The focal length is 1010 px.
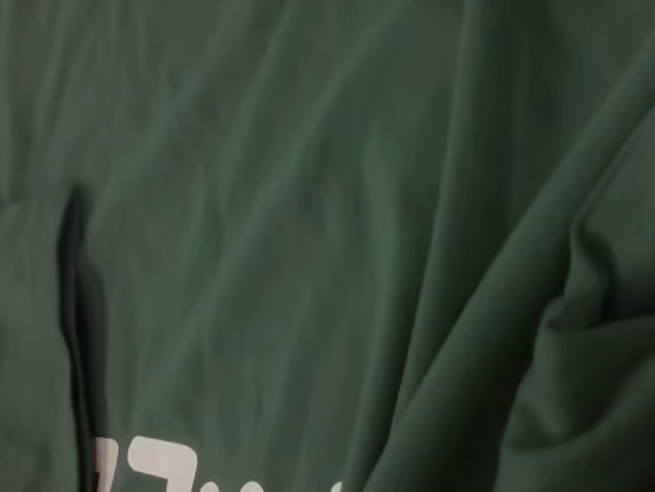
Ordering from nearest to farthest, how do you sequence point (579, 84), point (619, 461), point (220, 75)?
point (619, 461) → point (579, 84) → point (220, 75)

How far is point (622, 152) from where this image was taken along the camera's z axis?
21.7cm

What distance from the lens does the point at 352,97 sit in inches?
11.66

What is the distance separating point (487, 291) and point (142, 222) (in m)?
0.163

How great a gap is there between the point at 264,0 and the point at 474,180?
0.119 metres

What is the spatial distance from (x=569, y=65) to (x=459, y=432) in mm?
92

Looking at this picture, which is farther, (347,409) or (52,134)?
(52,134)

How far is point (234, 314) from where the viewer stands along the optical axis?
0.315m

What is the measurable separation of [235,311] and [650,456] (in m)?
0.149

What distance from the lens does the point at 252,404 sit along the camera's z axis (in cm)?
30.0

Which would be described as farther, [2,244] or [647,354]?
[2,244]

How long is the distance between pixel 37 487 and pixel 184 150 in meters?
0.132

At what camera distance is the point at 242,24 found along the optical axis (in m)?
0.340

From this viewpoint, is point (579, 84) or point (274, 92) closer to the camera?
point (579, 84)

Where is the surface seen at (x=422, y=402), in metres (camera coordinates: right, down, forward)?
(0.022, 0.037, 0.235)

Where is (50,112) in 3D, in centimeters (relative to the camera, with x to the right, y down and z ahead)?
(-11.1, -5.3, 41.8)

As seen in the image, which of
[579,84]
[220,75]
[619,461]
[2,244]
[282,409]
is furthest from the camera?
[2,244]

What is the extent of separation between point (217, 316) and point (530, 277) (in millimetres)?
126

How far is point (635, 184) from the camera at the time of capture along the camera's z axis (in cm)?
21.5

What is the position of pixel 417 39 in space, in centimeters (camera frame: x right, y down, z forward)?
(2.5, -5.8, 28.3)

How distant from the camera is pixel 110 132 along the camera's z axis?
384mm

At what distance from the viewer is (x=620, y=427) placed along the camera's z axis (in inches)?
7.87

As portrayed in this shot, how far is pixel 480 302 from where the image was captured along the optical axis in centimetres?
23.2
